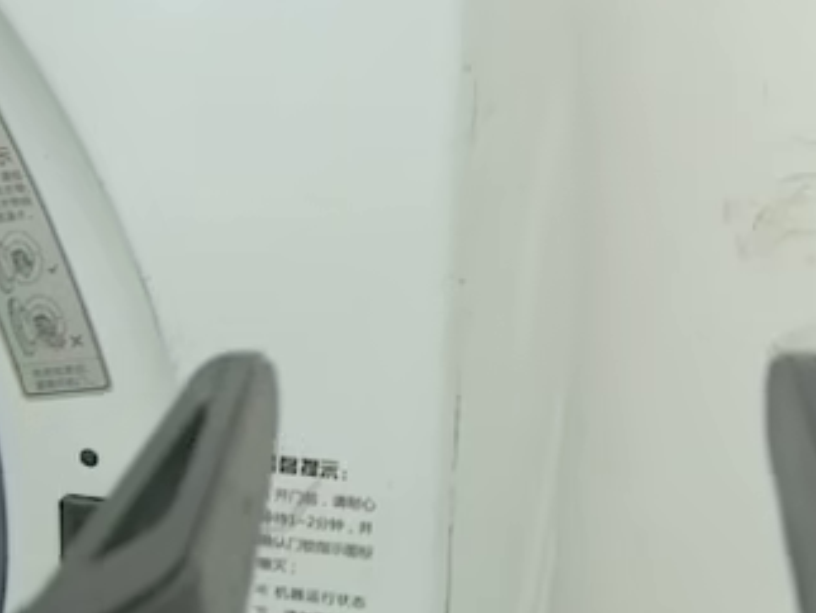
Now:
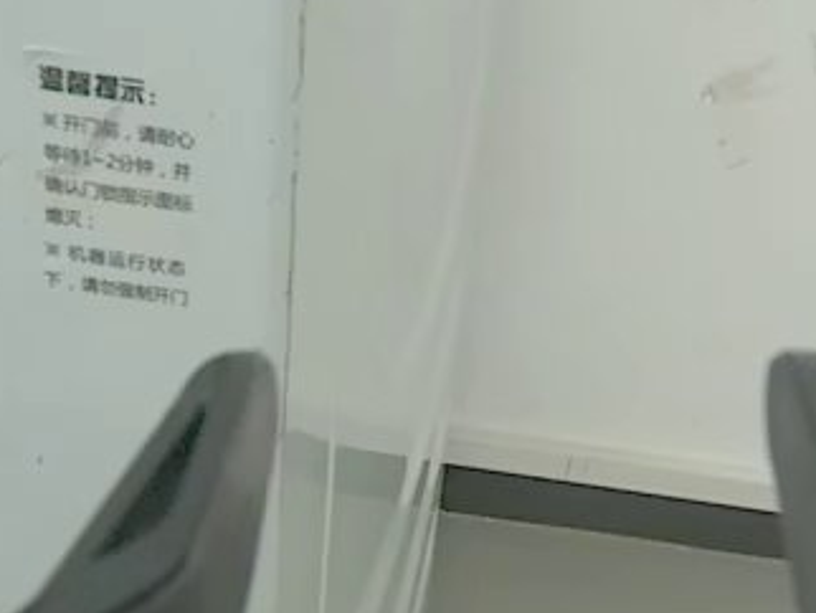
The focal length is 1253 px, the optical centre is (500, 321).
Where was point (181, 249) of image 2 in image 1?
[362, 587]
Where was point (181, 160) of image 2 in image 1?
[364, 520]
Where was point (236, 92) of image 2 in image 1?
[410, 468]
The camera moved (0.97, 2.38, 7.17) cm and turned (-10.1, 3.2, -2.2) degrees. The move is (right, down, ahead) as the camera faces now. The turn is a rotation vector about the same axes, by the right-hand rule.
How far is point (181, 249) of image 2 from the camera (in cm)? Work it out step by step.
Match in image 1: (362, 587)
Lens distortion: small
Without the rotation = (362, 587) rotated by (10.1, -3.2, 2.2) degrees = (288, 357)
Disparity in y = 357 - 249 = 108 px
Pixels from centre = 357 - 321 = 36 px
Depth = (focal length · move down - pixels from centre · move ahead) / disparity = (1253 · 2.38 - 36 · 7.17) / 108 = (2982.14 - 258.12) / 108 = 2724.02 / 108 = 25.2 cm
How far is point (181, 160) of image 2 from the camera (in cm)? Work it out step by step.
Match in image 1: (364, 520)
Lens distortion: small
Without the rotation = (364, 520) rotated by (10.1, -3.2, 2.2) degrees = (291, 291)
Disparity in y = 291 - 160 = 131 px
Pixels from centre = 291 - 321 = -30 px
Depth = (focal length · move down - pixels from centre · move ahead) / disparity = (1253 · 2.38 - (-30) · 7.17) / 131 = (2982.14 - (-215.1)) / 131 = 3197.24 / 131 = 24.4 cm
